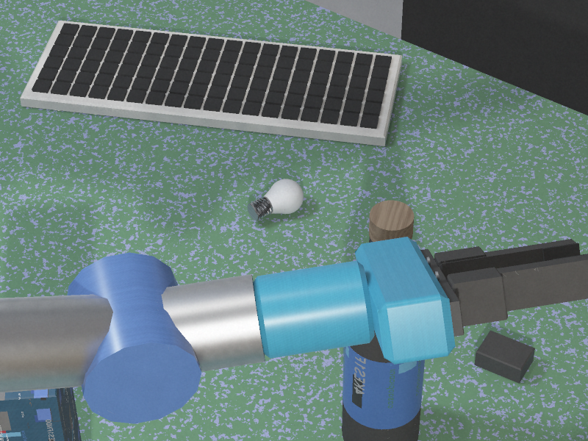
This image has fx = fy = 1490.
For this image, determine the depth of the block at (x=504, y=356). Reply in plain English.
The block at (x=504, y=356) sits about 1.19 m away.
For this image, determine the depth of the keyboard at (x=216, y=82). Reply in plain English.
The keyboard at (x=216, y=82) sits about 1.46 m away.
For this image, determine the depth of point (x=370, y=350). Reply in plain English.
Point (x=370, y=350) sits about 1.06 m away.
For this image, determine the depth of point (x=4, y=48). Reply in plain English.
Point (x=4, y=48) sits about 1.53 m away.
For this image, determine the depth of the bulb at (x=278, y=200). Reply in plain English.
The bulb at (x=278, y=200) sits about 1.32 m away.
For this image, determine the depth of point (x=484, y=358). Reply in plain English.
Point (x=484, y=358) sits about 1.20 m away.
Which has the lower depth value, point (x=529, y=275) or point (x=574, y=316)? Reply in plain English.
Point (x=529, y=275) is closer.
